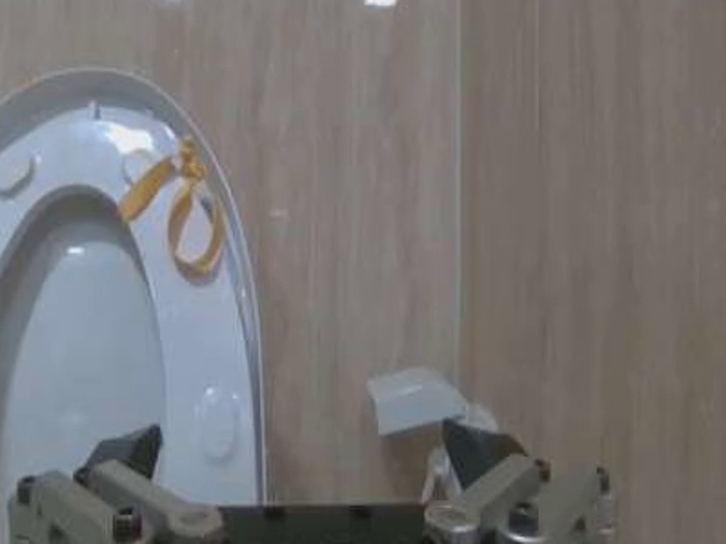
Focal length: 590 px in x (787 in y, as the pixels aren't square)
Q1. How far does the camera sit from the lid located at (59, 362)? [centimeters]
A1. 56.5 cm

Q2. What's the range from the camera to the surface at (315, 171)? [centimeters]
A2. 85.8 cm

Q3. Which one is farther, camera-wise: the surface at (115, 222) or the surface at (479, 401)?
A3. the surface at (479, 401)

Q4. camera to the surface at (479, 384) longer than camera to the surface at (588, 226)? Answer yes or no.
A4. yes

